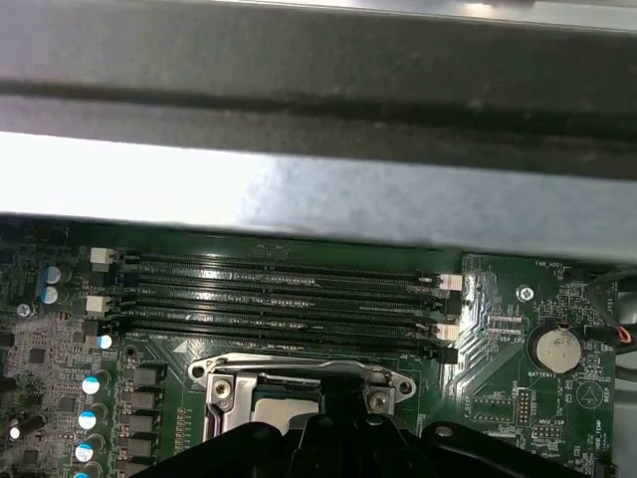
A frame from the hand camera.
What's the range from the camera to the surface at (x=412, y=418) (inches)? 7.0 inches.
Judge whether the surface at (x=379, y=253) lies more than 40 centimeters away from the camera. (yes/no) No.
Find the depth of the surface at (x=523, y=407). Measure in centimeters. 17.8 centimeters.
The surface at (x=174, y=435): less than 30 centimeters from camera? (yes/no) Yes.
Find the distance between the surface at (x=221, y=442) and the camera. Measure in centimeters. 9.6 centimeters.
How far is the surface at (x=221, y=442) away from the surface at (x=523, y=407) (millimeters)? 146 millimeters.
